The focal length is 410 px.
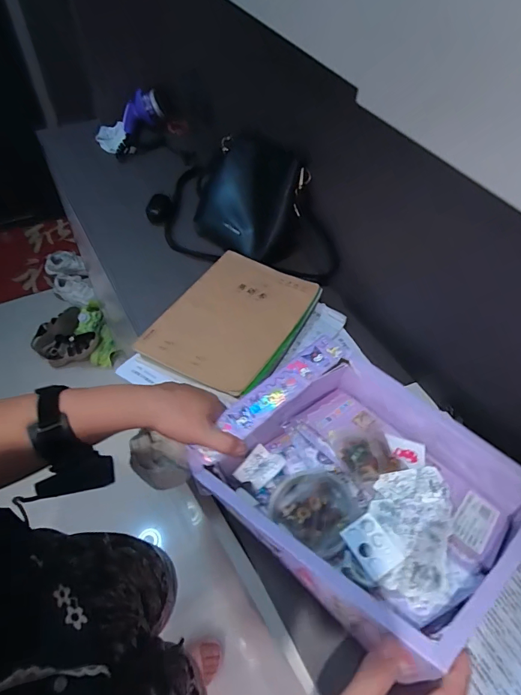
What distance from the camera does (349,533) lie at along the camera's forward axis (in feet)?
1.327

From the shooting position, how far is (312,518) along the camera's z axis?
41.8cm

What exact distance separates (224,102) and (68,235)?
168.0cm

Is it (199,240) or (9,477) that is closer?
(9,477)

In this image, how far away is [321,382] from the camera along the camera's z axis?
56.1cm

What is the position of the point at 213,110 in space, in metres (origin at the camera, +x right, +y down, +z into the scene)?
(-0.116, -0.590, 1.023)

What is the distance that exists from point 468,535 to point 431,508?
58 mm

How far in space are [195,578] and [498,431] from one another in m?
1.187

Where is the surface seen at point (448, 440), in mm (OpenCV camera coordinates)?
(218, 109, 477)

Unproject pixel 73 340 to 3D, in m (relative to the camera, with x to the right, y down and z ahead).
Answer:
(-0.774, -0.029, 1.698)

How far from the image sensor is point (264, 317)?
0.615 metres

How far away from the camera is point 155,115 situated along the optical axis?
3.362ft

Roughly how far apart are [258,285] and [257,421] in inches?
10.51

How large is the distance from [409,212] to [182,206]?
41.6cm

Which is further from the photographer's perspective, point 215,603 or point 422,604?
point 215,603

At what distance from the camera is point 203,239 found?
750mm

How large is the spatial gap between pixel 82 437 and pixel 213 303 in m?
0.295

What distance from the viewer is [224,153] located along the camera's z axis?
769 millimetres

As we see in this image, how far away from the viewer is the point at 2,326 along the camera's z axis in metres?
1.858

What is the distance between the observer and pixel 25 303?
198.5 centimetres

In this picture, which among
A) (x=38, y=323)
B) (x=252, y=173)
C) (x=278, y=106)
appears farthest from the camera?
(x=38, y=323)

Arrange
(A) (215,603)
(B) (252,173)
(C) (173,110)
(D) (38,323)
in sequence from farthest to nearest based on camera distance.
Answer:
(D) (38,323) → (A) (215,603) → (C) (173,110) → (B) (252,173)
